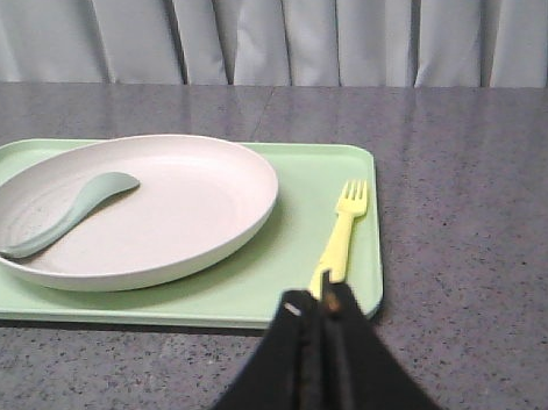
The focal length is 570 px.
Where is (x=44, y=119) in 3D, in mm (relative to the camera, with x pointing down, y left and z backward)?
(-105, 277, -712)

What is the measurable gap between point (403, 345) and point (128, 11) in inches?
24.40

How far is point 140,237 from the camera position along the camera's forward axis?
45.1 cm

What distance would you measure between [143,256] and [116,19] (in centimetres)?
47.5

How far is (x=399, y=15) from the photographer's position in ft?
2.46

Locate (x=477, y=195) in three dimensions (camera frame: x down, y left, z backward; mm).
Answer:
(-8, -179, -496)

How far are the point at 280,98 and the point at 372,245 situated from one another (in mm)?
370

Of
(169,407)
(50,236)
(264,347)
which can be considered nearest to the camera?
(264,347)

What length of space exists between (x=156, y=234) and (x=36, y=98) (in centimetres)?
43.3

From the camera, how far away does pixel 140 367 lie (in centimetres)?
34.0

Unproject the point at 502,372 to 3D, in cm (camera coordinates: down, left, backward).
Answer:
(9.3, -12.7, -32.0)

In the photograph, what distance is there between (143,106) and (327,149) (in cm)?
28.6

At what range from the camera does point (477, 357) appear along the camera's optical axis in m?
0.33

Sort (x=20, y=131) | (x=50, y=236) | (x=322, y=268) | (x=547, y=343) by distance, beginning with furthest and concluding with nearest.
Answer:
(x=20, y=131) > (x=50, y=236) > (x=322, y=268) > (x=547, y=343)

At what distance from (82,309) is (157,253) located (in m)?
0.07

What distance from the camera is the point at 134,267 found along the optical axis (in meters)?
0.42

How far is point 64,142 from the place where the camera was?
2.022ft

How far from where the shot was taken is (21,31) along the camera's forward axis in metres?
0.82

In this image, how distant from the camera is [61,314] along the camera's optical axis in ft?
1.21

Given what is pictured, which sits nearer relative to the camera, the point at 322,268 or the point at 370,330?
the point at 370,330

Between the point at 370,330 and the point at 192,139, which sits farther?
the point at 192,139

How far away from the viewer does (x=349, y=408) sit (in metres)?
0.07

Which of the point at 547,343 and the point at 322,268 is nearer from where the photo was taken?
the point at 547,343
